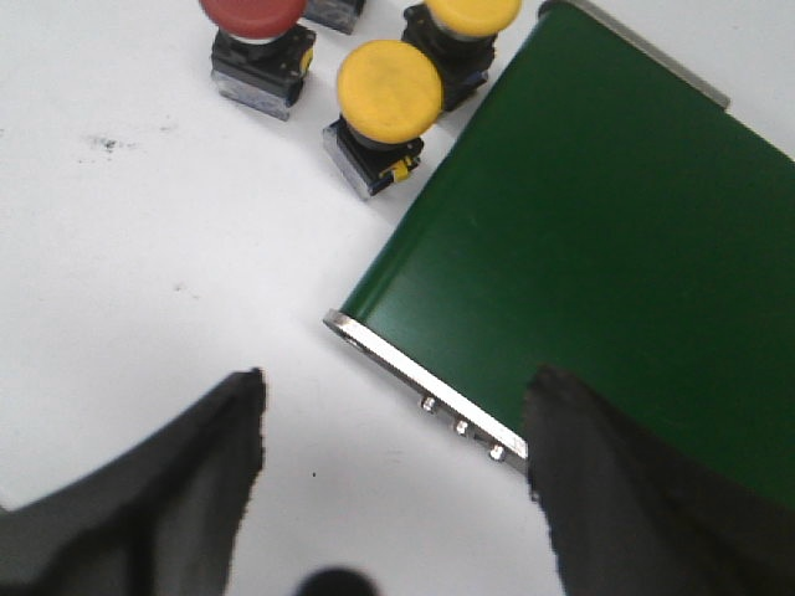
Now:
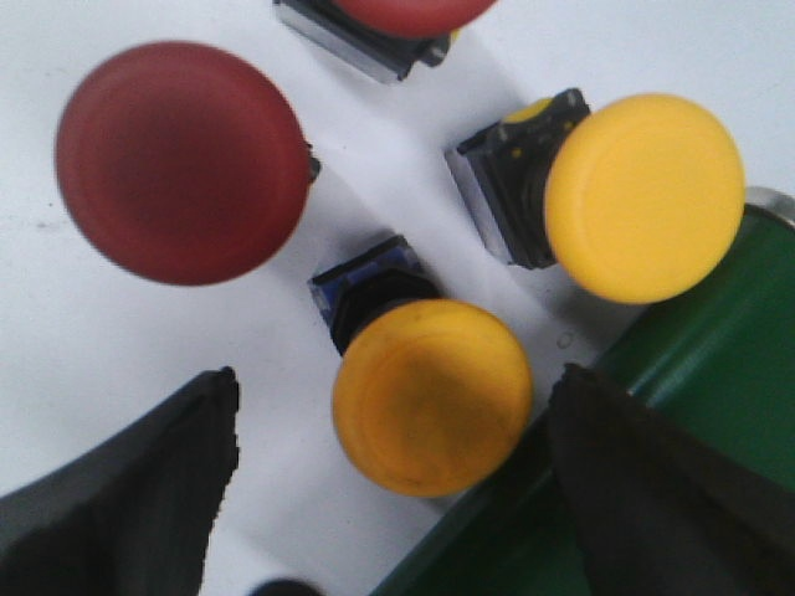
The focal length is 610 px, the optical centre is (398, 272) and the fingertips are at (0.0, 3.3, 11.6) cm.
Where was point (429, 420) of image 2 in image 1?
[386, 89]
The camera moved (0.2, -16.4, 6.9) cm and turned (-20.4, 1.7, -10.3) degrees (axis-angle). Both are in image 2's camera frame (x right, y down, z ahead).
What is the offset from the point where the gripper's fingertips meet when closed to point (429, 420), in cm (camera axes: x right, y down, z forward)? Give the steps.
In image 1: (386, 89)
Lens distortion: small
Corrected for the turn = (386, 89) rotated by (20.4, -1.7, 10.3) degrees = (425, -189)
Parallax in y = -189 - 420 = -609 px
Pixels from centre = -189 - 272 = -461 px
Depth = (focal length * move down - pixels from centre * move ahead) / parallax = (610 * (-16.4) - (-461) * 6.9) / (-609) = (-10004 - (-3180.9)) / (-609) = -6823.1 / (-609) = 11.2 cm
Right of the camera = (x - centre x) * depth / focal length = (429 - 398) * 11.2 / 610 = 0.6 cm
Down from the camera = (y - centre y) * depth / focal length = (420 - 272) * 11.2 / 610 = 2.7 cm
From the fingertips = (right, down, depth) - fingertips = (0.6, 2.7, 11.2) - (0.0, 3.3, 11.6) = (0.6, -0.6, -0.4) cm
Is that point where the fingertips would close? yes
